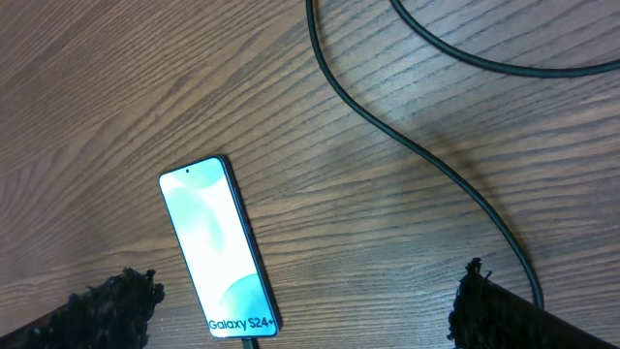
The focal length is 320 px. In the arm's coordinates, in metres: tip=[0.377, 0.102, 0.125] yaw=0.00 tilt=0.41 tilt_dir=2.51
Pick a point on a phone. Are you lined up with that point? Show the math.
Phone: at (199, 187)
Where the gripper would land: (372, 189)
Error right in the image: about -0.141 m
Error up in the image: about -0.009 m
Image right, in the arm's axes = (cos(yaw), sin(yaw)) = (cos(0.00), sin(0.00)) = (1.000, 0.000)
Image up, in the arm's axes = (-sin(yaw), cos(yaw)) = (0.000, 1.000)
Move = error right * image right + error up * image up = -0.141 * (1.000, 0.000) + (-0.009) * (0.000, 1.000) = (-0.141, -0.009) m
Goal = tip + move = (0.377, 0.102) + (-0.141, -0.009) = (0.236, 0.093) m
Distance to move = sqrt((-0.141)^2 + (-0.009)^2) = 0.141 m
Lined up (within 0.02 m)? 0.141 >= 0.02, so no
